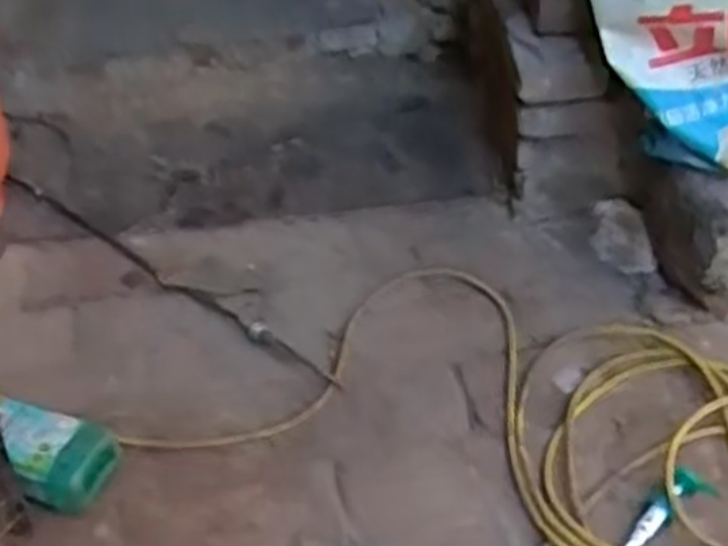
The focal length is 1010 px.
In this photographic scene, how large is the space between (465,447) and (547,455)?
0.088 m

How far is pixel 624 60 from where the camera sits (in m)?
1.209

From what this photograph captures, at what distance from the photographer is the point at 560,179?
140.6 cm

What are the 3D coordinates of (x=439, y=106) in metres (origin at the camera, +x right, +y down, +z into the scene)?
(0.120, -0.268, 1.620)

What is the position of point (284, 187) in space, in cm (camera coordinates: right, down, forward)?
(-12.8, -13.6, 158.3)

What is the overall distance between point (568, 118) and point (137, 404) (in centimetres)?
65.9

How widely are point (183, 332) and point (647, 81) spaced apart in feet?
2.159

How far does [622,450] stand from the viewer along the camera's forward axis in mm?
1143

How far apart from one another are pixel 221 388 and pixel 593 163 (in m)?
0.576

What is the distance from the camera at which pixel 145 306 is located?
1378 millimetres

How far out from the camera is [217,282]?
141.7 cm

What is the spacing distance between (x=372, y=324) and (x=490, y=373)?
15.9 cm

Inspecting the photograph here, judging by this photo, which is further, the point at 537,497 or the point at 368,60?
the point at 368,60

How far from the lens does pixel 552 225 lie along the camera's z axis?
142.0 centimetres

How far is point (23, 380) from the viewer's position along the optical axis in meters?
1.286

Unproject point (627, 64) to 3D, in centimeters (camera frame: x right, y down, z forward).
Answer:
(30.6, -24.6, 120.2)

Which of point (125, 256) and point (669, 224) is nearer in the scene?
point (669, 224)

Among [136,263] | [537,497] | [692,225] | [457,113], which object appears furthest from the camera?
[457,113]

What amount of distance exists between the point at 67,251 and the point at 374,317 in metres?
0.488

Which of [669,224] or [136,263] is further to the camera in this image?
[136,263]

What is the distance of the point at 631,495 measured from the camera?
1102mm

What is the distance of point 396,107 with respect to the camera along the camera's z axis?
67.08 inches

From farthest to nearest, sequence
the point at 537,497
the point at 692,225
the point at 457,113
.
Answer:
the point at 457,113 → the point at 692,225 → the point at 537,497
